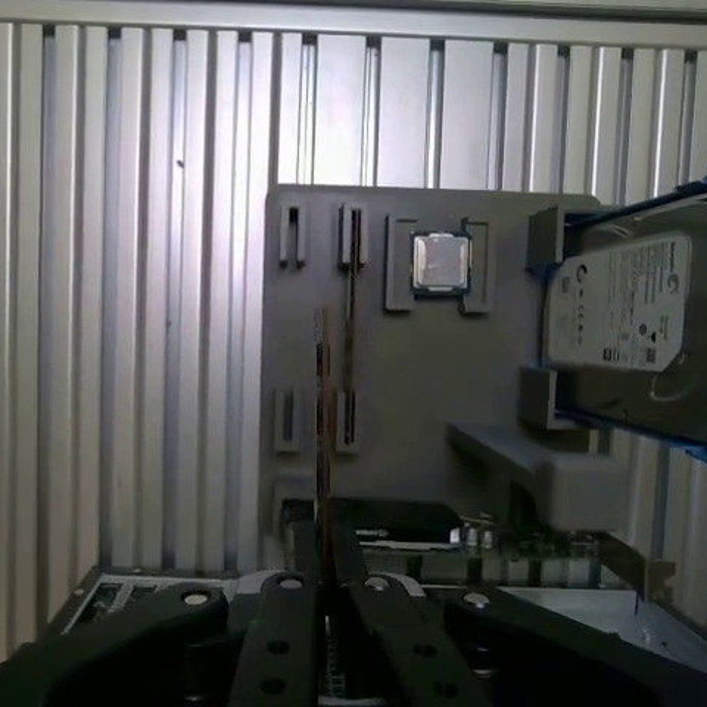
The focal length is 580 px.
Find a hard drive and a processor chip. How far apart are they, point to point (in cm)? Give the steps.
Hard drive: pixel (647, 312), depth ~ 25.8 cm
Processor chip: pixel (441, 254), depth ~ 34.1 cm
Offset across the image ~ 8.1 cm
Depth offset = 34.1 - 25.8 = 8.3 cm
Straight-line distance = sqrt(offset across the image**2 + depth offset**2) = sqrt(8.1**2 + 8.3**2) = 11.6 cm
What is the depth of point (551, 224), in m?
0.32
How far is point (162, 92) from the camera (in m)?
0.35
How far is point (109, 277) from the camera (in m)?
0.36
